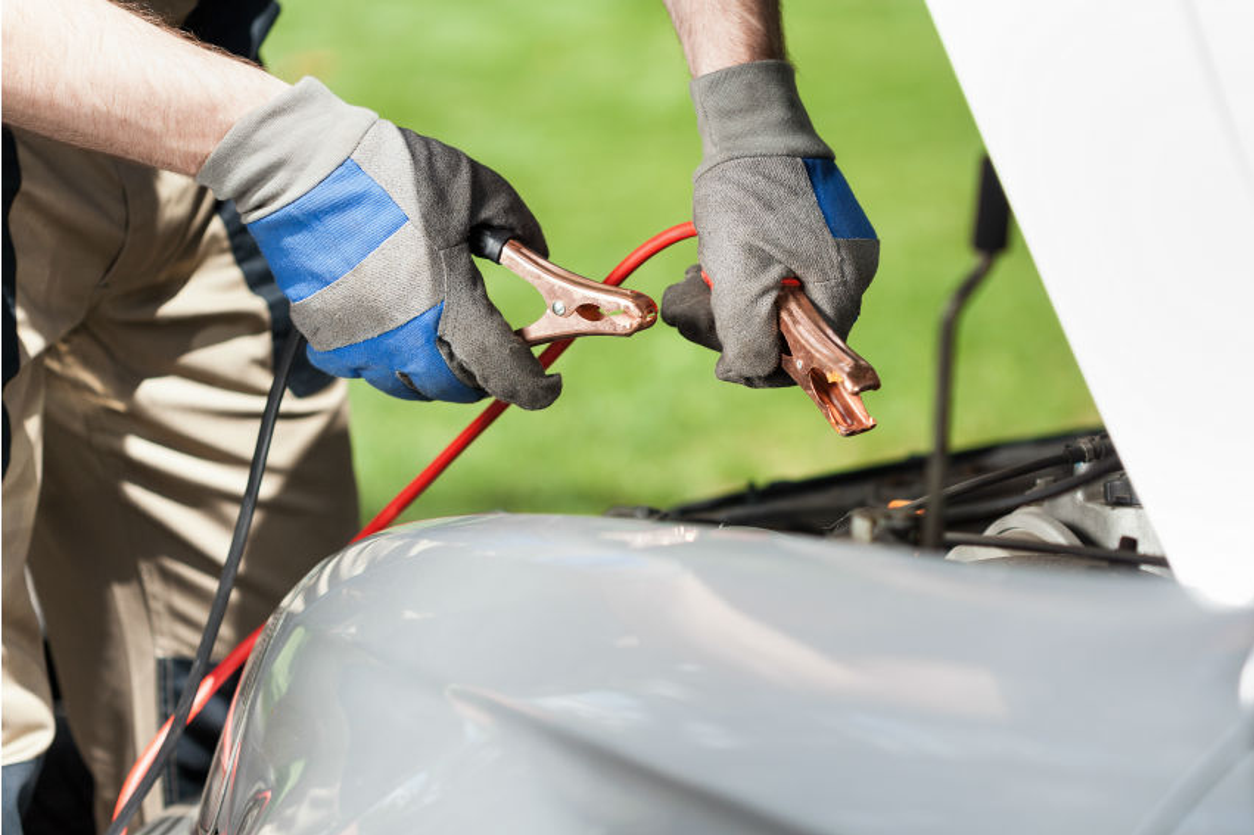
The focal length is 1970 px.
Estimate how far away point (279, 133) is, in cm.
99.0
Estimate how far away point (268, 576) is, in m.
1.37
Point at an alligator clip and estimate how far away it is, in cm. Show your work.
Location: (565, 293)
Edges: (470, 243), (643, 330)
Apparent size = √((643 − 470)² + (330 − 243)²) = 194 px
Physical size ≈ 9.7 cm
Depth = focal length × physical size / apparent size = 1970 × 9.7 / 194 = 98.5 cm
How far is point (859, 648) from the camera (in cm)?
73.4
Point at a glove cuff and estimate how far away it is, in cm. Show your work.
Location: (285, 148)
Edges: (215, 192), (366, 108)
Apparent size = √((366 − 215)² + (192 − 108)²) = 173 px
Physical size ≈ 8.7 cm
Depth = focal length × physical size / apparent size = 1970 × 8.7 / 173 = 99.1 cm
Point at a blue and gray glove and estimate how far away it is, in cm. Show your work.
Location: (379, 246)
Edges: (252, 111), (529, 405)
Apparent size = √((529 − 252)² + (405 − 111)²) = 404 px
Physical size ≈ 20.4 cm
Depth = focal length × physical size / apparent size = 1970 × 20.4 / 404 = 99.5 cm
